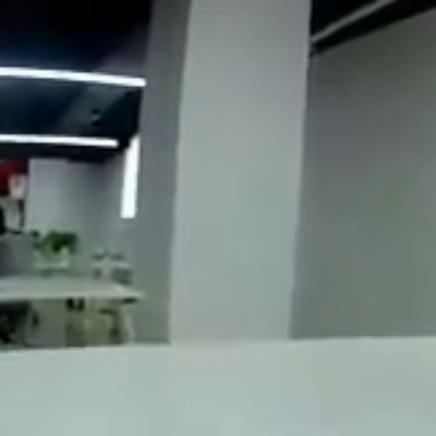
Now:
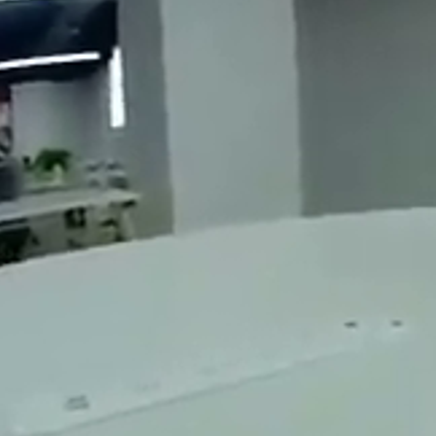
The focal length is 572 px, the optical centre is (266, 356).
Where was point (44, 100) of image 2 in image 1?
[59, 179]
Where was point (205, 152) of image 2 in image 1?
[205, 257]
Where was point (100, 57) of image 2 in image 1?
[118, 146]
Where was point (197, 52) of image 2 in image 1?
[209, 160]
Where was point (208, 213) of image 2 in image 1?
[203, 324]
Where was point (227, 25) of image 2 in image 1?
[239, 137]
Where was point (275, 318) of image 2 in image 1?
[237, 430]
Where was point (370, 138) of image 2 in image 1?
[363, 258]
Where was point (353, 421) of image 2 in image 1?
out of view
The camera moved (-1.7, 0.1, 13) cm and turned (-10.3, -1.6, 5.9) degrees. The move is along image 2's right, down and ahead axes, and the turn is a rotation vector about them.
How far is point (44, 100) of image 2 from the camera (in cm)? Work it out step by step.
In image 1: (59, 179)
Lens distortion: too large to triangulate
Estimated depth ~ 437.9 cm
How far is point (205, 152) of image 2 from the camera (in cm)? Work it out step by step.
In image 1: (205, 257)
Lens distortion: too large to triangulate
Estimated depth ~ 247.2 cm
